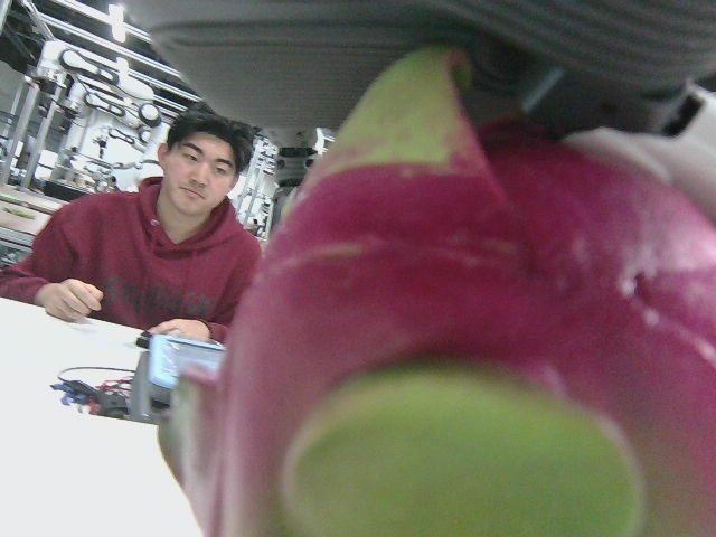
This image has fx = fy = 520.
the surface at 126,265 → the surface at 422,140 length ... 124.4 centimeters
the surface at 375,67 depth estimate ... 8.1 centimeters
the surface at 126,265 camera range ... 119.5 centimeters
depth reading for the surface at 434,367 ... 7.1 centimeters
